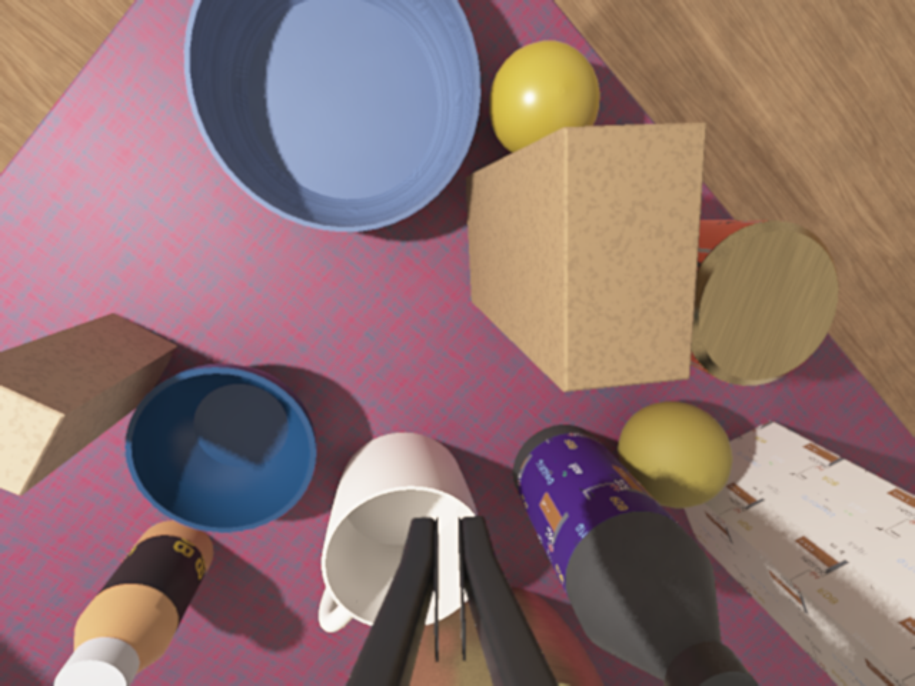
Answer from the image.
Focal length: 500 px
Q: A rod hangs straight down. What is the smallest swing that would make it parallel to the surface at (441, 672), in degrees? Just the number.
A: 2
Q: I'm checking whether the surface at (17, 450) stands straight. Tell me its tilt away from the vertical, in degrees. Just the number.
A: 90
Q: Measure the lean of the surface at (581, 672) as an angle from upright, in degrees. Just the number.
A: 2
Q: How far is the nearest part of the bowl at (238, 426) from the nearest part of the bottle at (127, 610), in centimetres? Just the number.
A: 2.8
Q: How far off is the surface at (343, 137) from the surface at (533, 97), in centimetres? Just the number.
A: 10.7
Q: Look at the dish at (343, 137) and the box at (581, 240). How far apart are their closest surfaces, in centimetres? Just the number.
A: 0.9
